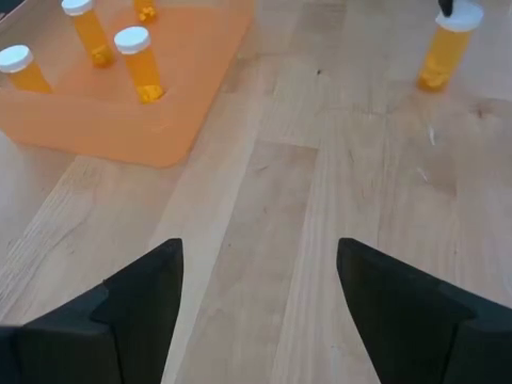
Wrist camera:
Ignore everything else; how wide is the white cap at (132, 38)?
26 mm
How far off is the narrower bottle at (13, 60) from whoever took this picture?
256 mm
